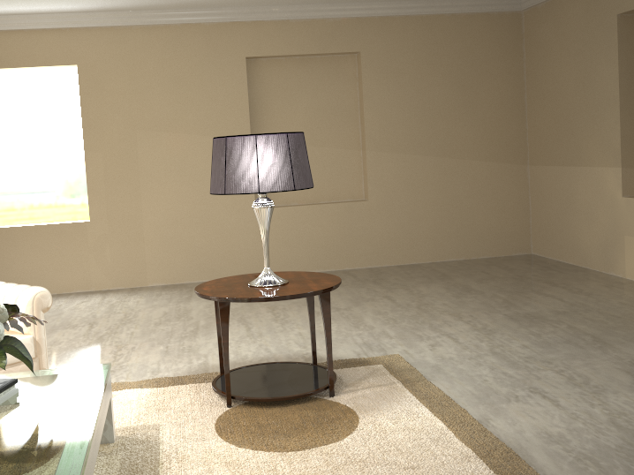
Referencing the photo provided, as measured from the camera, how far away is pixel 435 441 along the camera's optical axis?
2.93 m

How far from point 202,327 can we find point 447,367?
1.81 m

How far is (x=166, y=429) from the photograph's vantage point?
3.17 meters

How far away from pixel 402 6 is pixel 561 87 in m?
1.55

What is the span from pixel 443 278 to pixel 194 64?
278 cm

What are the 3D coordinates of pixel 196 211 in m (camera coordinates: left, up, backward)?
(1.06, 0.23, -6.81)

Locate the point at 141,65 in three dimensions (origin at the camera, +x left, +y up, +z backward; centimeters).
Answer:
(150, 147, -659)

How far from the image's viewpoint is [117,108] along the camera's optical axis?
259 inches

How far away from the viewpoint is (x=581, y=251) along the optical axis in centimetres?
658

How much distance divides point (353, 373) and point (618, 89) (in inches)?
132

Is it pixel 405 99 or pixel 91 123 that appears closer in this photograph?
pixel 91 123

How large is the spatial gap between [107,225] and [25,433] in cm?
188

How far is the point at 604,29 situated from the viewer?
19.5ft

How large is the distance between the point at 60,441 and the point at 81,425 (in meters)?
0.36

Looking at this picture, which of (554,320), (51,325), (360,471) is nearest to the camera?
(360,471)

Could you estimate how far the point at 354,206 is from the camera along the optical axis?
708 cm

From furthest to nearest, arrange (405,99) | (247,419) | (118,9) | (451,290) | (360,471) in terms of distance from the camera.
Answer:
(405,99) → (118,9) → (451,290) → (247,419) → (360,471)

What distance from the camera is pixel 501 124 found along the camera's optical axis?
7271 millimetres

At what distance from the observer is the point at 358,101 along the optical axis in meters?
7.14

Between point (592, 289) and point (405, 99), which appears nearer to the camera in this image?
point (592, 289)

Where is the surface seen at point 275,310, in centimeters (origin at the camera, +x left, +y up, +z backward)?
(30, -51, -549)

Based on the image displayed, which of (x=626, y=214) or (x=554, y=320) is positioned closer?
(x=554, y=320)

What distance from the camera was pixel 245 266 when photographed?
6944mm
